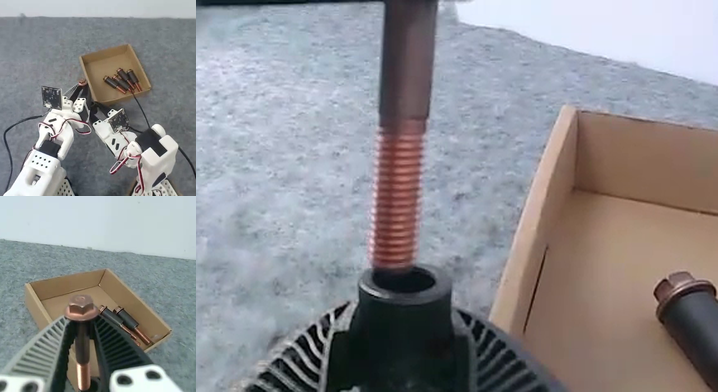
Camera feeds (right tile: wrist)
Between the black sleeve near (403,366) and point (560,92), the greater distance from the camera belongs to point (560,92).
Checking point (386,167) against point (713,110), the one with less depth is point (386,167).
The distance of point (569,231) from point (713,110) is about 184mm.
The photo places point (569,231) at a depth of 249mm.
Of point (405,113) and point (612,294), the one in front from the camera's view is point (405,113).
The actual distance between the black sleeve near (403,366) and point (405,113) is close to 47mm.
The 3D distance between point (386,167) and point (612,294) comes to 138mm.
